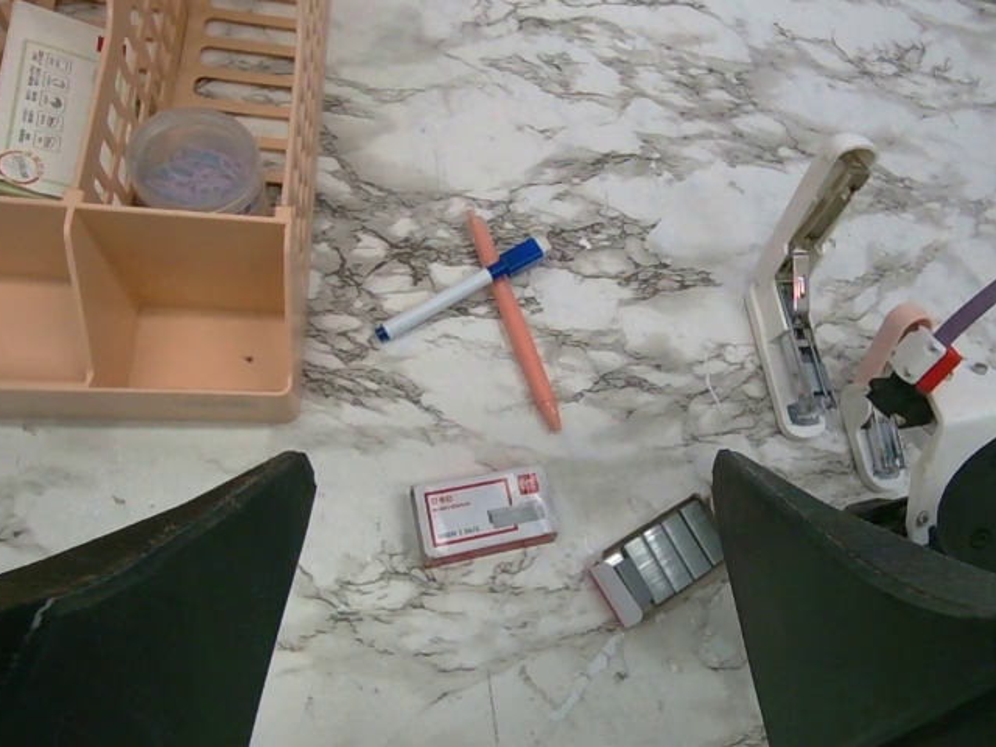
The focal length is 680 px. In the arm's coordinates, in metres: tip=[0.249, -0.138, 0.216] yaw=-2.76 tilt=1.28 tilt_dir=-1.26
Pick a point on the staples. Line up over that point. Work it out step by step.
Staples: pixel (662, 553)
Where the gripper would land: (424, 578)
Offset right in the picture ≈ 0.122 m
Offset up in the picture ≈ 0.015 m
Picture right, in the arm's axes = (cos(yaw), sin(yaw)) = (cos(-2.76), sin(-2.76)) = (-0.928, -0.372)
Picture up, in the arm's axes = (-sin(yaw), cos(yaw)) = (0.372, -0.928)
Move = offset right × picture right + offset up × picture up = 0.122 × (-0.928, -0.372) + 0.015 × (0.372, -0.928) = (-0.108, -0.059) m
Goal = tip + move = (0.249, -0.138) + (-0.108, -0.059) = (0.141, -0.197) m
Distance to move = √((-0.108)² + (-0.059)²) = 0.123 m
Lined up already (within 0.02 m)? 0.123 ≥ 0.02, so no
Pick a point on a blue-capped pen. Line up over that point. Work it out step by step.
Blue-capped pen: pixel (456, 291)
Where the gripper would land: (424, 578)
Offset right in the picture ≈ 0.006 m
Offset up in the picture ≈ 0.153 m
Picture right, in the arm's axes = (cos(yaw), sin(yaw)) = (cos(-2.76), sin(-2.76)) = (-0.928, -0.372)
Picture up, in the arm's axes = (-sin(yaw), cos(yaw)) = (0.372, -0.928)
Move = offset right × picture right + offset up × picture up = 0.006 × (-0.928, -0.372) + 0.153 × (0.372, -0.928) = (0.051, -0.144) m
Goal = tip + move = (0.249, -0.138) + (0.051, -0.144) = (0.300, -0.282) m
Distance to move = √(0.051² + (-0.144)²) = 0.153 m
Lined up already (within 0.02 m)? 0.153 ≥ 0.02, so no
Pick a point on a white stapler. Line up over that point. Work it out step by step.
White stapler: pixel (799, 298)
Where the gripper would land: (424, 578)
Offset right in the picture ≈ 0.207 m
Offset up in the picture ≈ 0.162 m
Picture right, in the arm's axes = (cos(yaw), sin(yaw)) = (cos(-2.76), sin(-2.76)) = (-0.928, -0.372)
Picture up, in the arm's axes = (-sin(yaw), cos(yaw)) = (0.372, -0.928)
Move = offset right × picture right + offset up × picture up = 0.207 × (-0.928, -0.372) + 0.162 × (0.372, -0.928) = (-0.132, -0.227) m
Goal = tip + move = (0.249, -0.138) + (-0.132, -0.227) = (0.117, -0.365) m
Distance to move = √((-0.132)² + (-0.227)²) = 0.263 m
Lined up already (within 0.02 m)? 0.263 ≥ 0.02, so no
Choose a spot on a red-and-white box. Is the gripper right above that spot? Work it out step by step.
Red-and-white box: pixel (484, 514)
Where the gripper would land: (424, 578)
Offset right in the picture ≈ 0.026 m
Offset up in the picture ≈ 0.029 m
Picture right, in the arm's axes = (cos(yaw), sin(yaw)) = (cos(-2.76), sin(-2.76)) = (-0.928, -0.372)
Picture up, in the arm's axes = (-sin(yaw), cos(yaw)) = (0.372, -0.928)
Move = offset right × picture right + offset up × picture up = 0.026 × (-0.928, -0.372) + 0.029 × (0.372, -0.928) = (-0.013, -0.037) m
Goal = tip + move = (0.249, -0.138) + (-0.013, -0.037) = (0.236, -0.175) m
Distance to move = √((-0.013)² + (-0.037)²) = 0.039 m
Lined up (within 0.02 m)? 0.039 ≥ 0.02, so no
